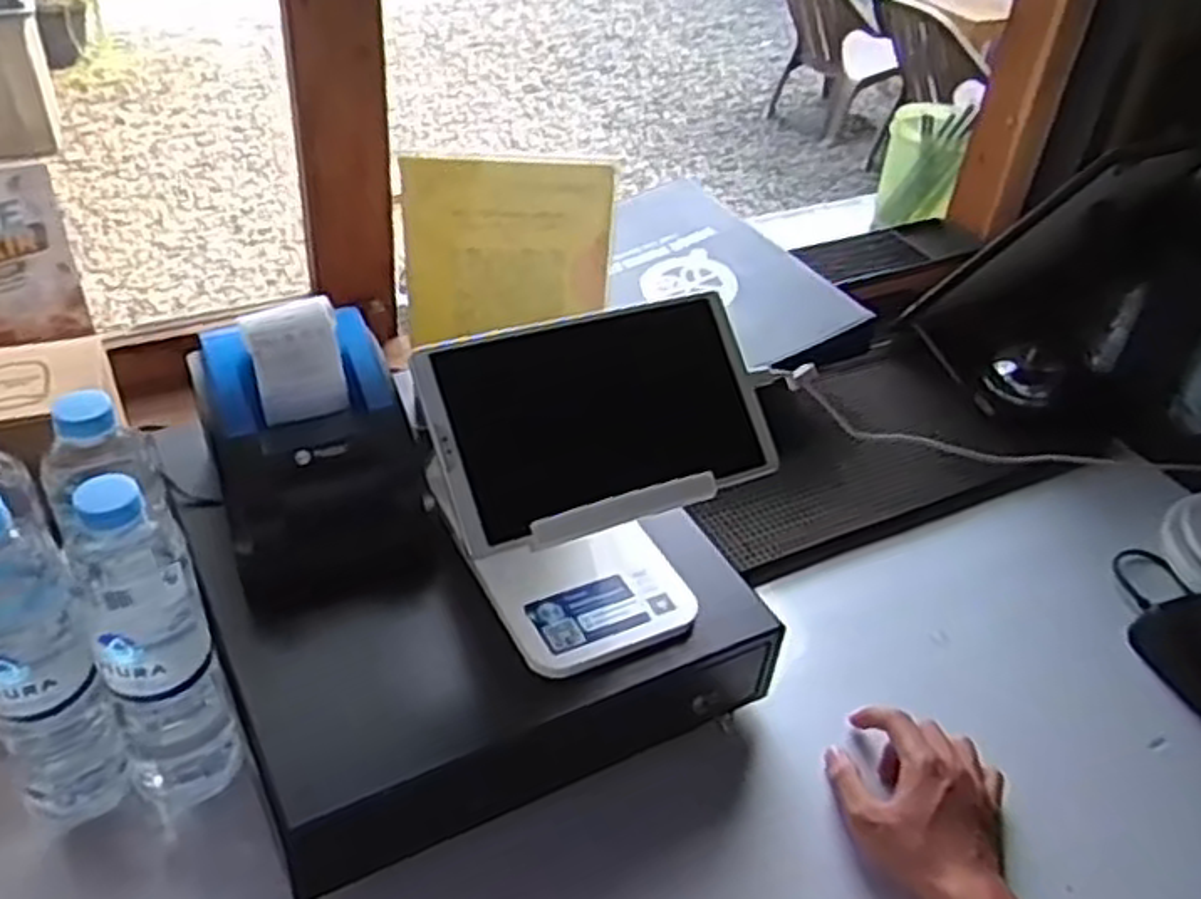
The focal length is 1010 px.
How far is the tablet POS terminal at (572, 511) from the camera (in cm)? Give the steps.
Edges: (547, 321), (664, 643)
Actual size: about 21.4 cm
Size in pixels = sqrt((664 - 547)^2 + (643 - 321)^2) = 343 px
Distance from the camera = focal length * actual size / size in pixels = 1010 * 21.4 / 343 = 63.0 cm
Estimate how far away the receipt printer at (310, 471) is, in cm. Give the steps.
Edges: (236, 323), (306, 604)
Actual size: about 19.0 cm
Size in pixels = sqrt((306 - 236)^2 + (604 - 323)^2) = 290 px
Distance from the camera = focal length * actual size / size in pixels = 1010 * 19.0 / 290 = 66.2 cm
